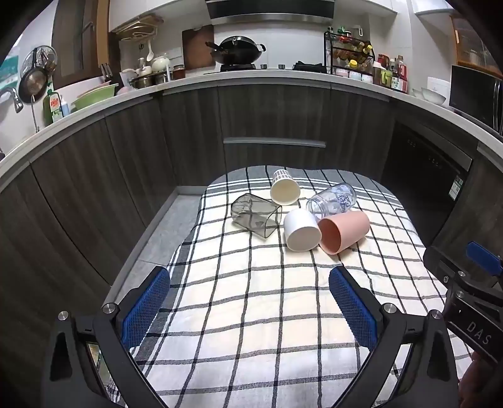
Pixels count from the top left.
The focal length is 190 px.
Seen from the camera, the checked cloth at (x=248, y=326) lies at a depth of 25.9 centimeters.
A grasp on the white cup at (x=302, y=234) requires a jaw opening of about 6.2 centimeters.
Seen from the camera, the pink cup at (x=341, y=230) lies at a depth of 31.8 centimeters.
